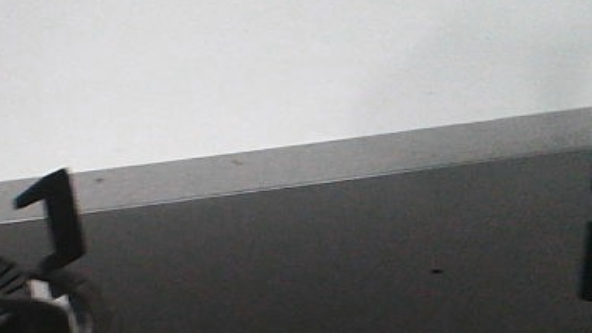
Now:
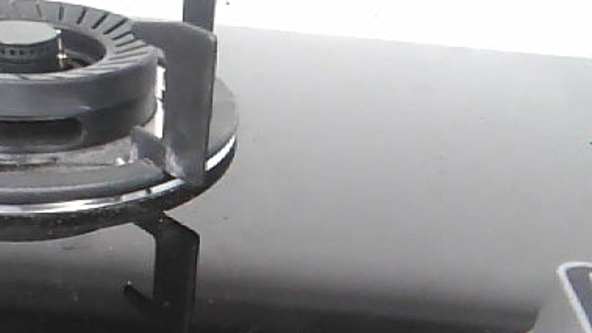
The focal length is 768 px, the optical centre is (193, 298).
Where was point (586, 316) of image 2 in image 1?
out of view
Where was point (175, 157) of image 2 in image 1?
out of view
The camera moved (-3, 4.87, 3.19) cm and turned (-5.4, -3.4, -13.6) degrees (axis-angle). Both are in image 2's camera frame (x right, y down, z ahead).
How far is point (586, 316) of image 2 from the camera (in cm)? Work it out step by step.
Same point in image 1: out of view, so can't triangulate
Depth by eye ~ 16.2 cm
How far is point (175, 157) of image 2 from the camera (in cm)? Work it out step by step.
Same point in image 1: out of view, so can't triangulate
Depth by eye ~ 26.3 cm
